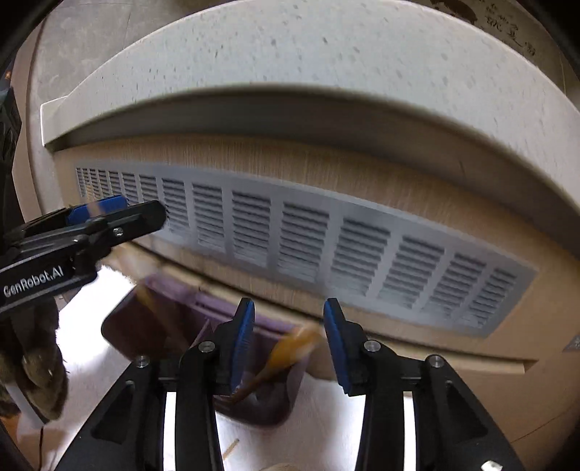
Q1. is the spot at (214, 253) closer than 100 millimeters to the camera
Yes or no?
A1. no

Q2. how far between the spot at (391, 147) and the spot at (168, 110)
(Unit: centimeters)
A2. About 15 centimeters.

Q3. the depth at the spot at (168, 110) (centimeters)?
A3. Around 12 centimeters.

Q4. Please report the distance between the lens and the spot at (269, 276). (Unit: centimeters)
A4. About 17 centimeters.

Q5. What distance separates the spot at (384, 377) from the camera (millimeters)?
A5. 63 millimeters.

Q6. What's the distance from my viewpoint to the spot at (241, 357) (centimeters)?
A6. Approximately 9 centimeters.

